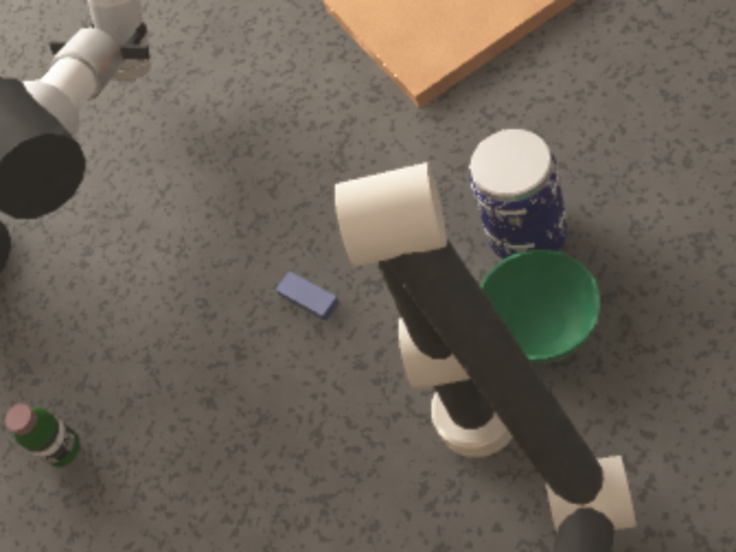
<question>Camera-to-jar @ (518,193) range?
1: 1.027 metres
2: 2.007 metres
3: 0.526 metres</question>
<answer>1</answer>
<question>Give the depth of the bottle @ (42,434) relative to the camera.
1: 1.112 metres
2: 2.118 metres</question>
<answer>1</answer>
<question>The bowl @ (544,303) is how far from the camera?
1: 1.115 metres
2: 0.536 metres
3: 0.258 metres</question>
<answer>1</answer>
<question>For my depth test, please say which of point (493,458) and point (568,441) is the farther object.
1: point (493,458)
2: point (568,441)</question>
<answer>1</answer>
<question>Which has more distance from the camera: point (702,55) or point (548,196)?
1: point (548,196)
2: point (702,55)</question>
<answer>2</answer>
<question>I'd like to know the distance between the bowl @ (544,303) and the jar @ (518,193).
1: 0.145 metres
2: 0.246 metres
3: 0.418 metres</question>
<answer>1</answer>
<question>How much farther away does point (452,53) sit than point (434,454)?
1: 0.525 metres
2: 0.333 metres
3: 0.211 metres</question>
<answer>3</answer>
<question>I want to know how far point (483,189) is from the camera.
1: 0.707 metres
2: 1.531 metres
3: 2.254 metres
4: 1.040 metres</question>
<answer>4</answer>
